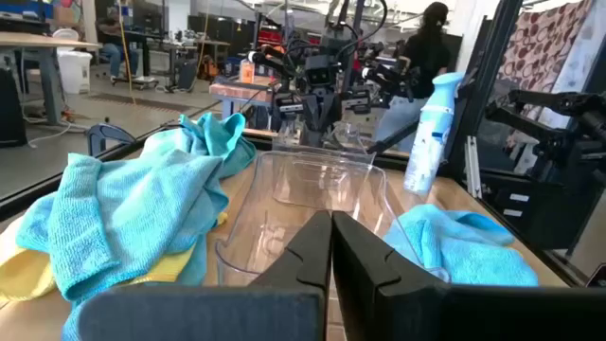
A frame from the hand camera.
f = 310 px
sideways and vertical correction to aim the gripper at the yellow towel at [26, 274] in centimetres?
26.0 cm to the left, then 12.2 cm down
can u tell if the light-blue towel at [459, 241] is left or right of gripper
right
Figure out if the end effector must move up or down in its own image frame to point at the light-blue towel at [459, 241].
down
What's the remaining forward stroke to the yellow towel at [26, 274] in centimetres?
around 12.6 cm
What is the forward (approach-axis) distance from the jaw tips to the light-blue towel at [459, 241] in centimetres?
around 21.5 cm
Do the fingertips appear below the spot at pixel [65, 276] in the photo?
no
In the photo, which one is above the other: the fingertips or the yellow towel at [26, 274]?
the fingertips
